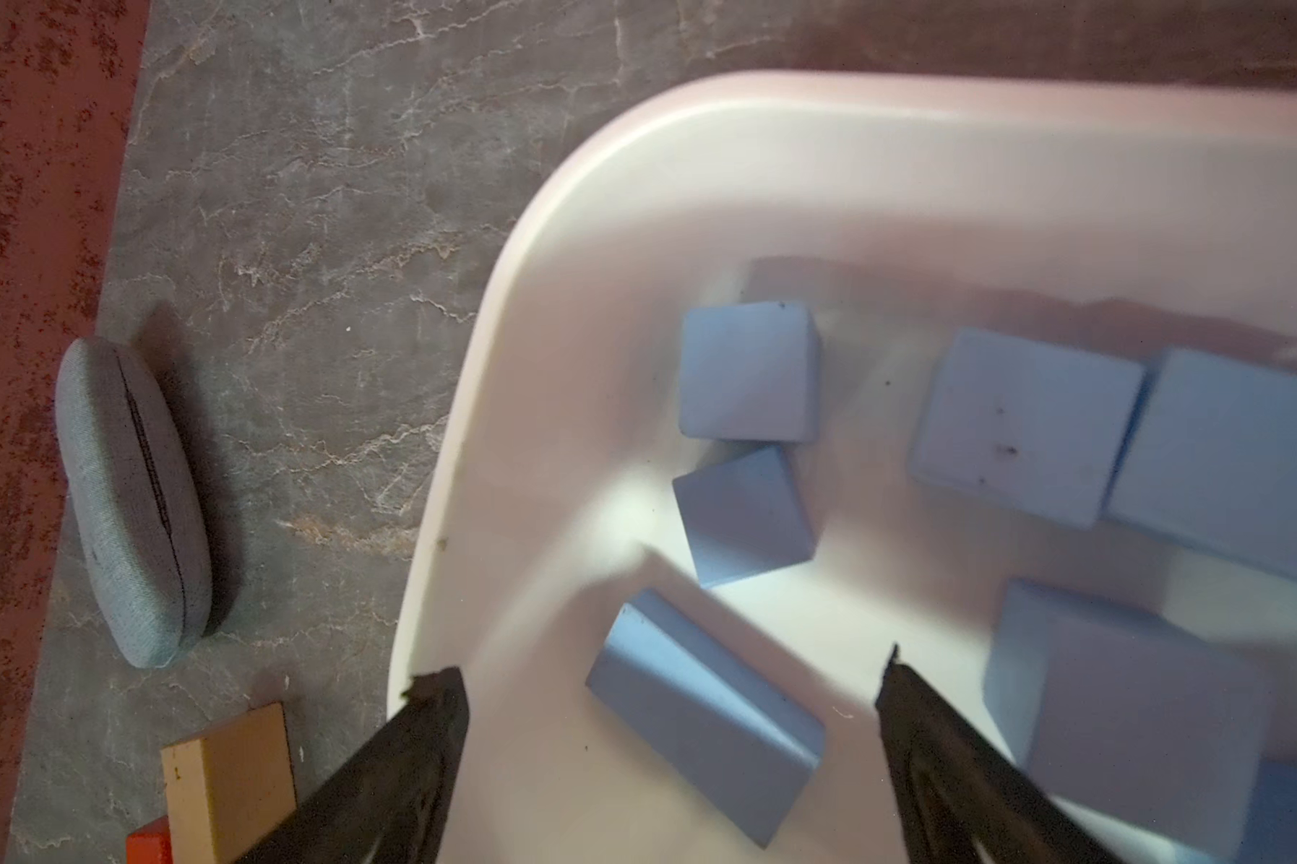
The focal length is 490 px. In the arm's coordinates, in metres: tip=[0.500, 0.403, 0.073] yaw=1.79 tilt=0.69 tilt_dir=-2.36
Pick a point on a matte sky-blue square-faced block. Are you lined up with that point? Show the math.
Matte sky-blue square-faced block: at (730, 732)
Going straight down, the gripper lands at: (737, 632)
Offset right in the picture ≈ 0.002 m
Offset up in the picture ≈ -0.019 m
Picture right, in the arm's axes = (cos(yaw), sin(yaw)) = (cos(1.79), sin(1.79)) = (-0.217, 0.976)
Picture up, in the arm's axes = (-sin(yaw), cos(yaw)) = (-0.976, -0.217)
Move = offset right × picture right + offset up × picture up = 0.002 × (-0.217, 0.976) + (-0.019) × (-0.976, -0.217) = (0.018, 0.006) m
Target = tip + move = (0.500, 0.403) + (0.018, 0.006) = (0.518, 0.409) m
Length of the move = √(0.018² + 0.006²) = 0.019 m
Lined up (within 0.02 m)? 0.019 < 0.02, so yes
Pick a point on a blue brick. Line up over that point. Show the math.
Blue brick: at (745, 521)
Going straight down, the gripper lands at: (737, 632)
Offset right in the picture ≈ 0.007 m
Offset up in the picture ≈ 0.031 m
Picture right, in the arm's axes = (cos(yaw), sin(yaw)) = (cos(1.79), sin(1.79)) = (-0.217, 0.976)
Picture up, in the arm's axes = (-sin(yaw), cos(yaw)) = (-0.976, -0.217)
Move = offset right × picture right + offset up × picture up = 0.007 × (-0.217, 0.976) + 0.031 × (-0.976, -0.217) = (-0.032, 0.000) m
Target = tip + move = (0.500, 0.403) + (-0.032, 0.000) = (0.468, 0.403) m
Length of the move = √((-0.032)² + 0.000²) = 0.032 m
Already lined up (within 0.02 m)? 0.032 ≥ 0.02, so no
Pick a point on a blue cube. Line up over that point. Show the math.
Blue cube: at (750, 347)
Going straight down, the gripper lands at: (737, 632)
Offset right in the picture ≈ 0.012 m
Offset up in the picture ≈ 0.069 m
Picture right, in the arm's axes = (cos(yaw), sin(yaw)) = (cos(1.79), sin(1.79)) = (-0.217, 0.976)
Picture up, in the arm's axes = (-sin(yaw), cos(yaw)) = (-0.976, -0.217)
Move = offset right × picture right + offset up × picture up = 0.012 × (-0.217, 0.976) + 0.069 × (-0.976, -0.217) = (-0.070, -0.003) m
Target = tip + move = (0.500, 0.403) + (-0.070, -0.003) = (0.430, 0.400) m
Length of the move = √((-0.070)² + (-0.003)²) = 0.070 m
Already lined up (within 0.02 m)? 0.070 ≥ 0.02, so no
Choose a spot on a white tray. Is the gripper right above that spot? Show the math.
White tray: at (1126, 221)
Going straight down, the gripper lands at: (737, 632)
Offset right in the picture ≈ 0.075 m
Offset up in the picture ≈ 0.079 m
Picture right, in the arm's axes = (cos(yaw), sin(yaw)) = (cos(1.79), sin(1.79)) = (-0.217, 0.976)
Picture up, in the arm's axes = (-sin(yaw), cos(yaw)) = (-0.976, -0.217)
Move = offset right × picture right + offset up × picture up = 0.075 × (-0.217, 0.976) + 0.079 × (-0.976, -0.217) = (-0.093, 0.056) m
Target = tip + move = (0.500, 0.403) + (-0.093, 0.056) = (0.407, 0.459) m
Length of the move = √((-0.093)² + 0.056²) = 0.109 m
Lined up (within 0.02 m)? 0.109 ≥ 0.02, so no
